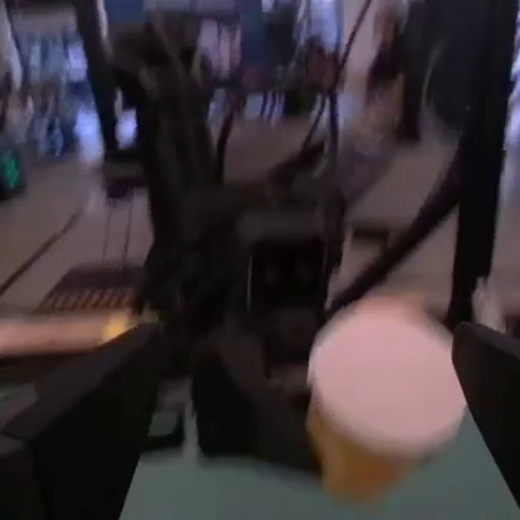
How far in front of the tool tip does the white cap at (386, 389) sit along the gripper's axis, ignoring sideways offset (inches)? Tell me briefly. Roughly 0.5 inches ahead of the tips.
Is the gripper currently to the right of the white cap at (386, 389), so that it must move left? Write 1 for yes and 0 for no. 0
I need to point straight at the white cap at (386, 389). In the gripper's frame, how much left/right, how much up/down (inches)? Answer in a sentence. Move the gripper 0.9 inches right and 0.8 inches down.
